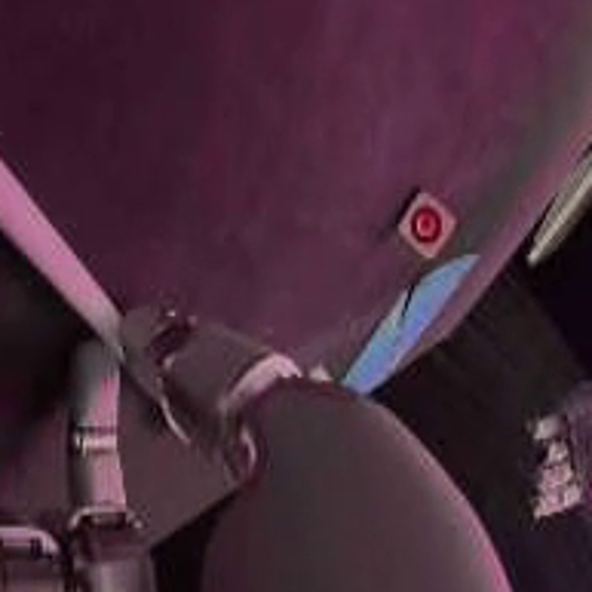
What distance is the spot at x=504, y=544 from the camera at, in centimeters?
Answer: 112.4 cm.
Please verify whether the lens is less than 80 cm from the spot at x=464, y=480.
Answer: No.
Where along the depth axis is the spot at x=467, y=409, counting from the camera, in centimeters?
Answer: 143.6 cm.
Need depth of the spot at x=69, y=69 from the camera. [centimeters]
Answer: 7.2 cm.
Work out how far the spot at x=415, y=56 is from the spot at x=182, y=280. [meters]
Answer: 0.113 m.
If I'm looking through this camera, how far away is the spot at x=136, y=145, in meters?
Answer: 0.095 m.
